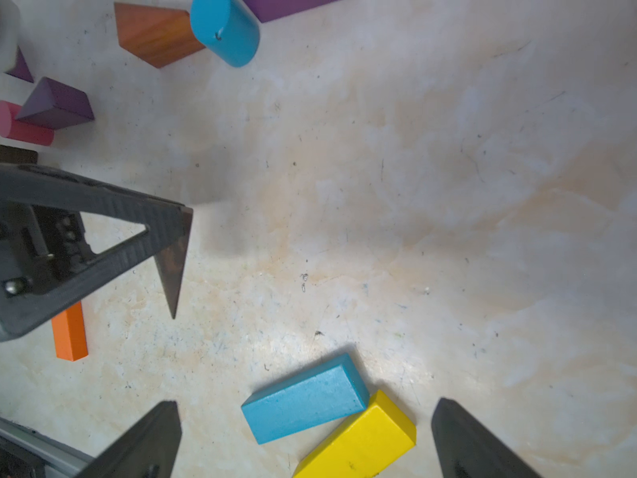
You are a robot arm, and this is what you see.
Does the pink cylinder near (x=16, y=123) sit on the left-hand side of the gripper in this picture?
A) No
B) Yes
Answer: B
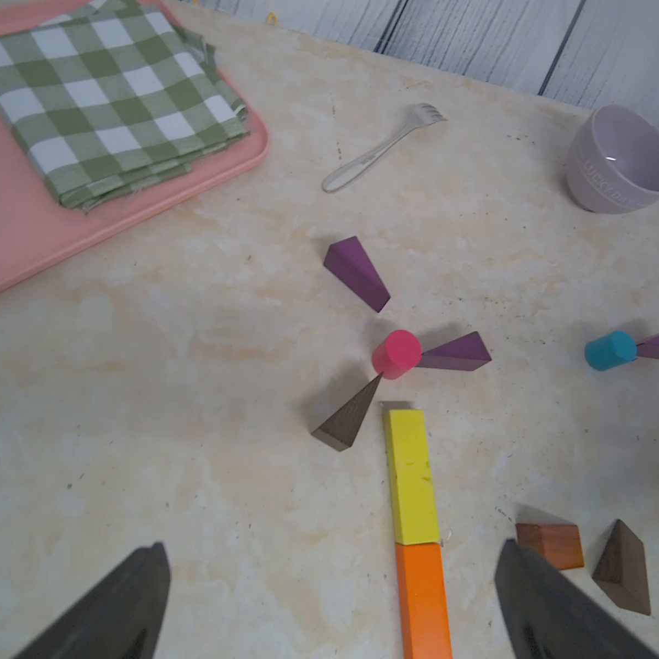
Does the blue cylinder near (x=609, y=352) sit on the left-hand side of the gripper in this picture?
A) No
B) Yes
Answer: A
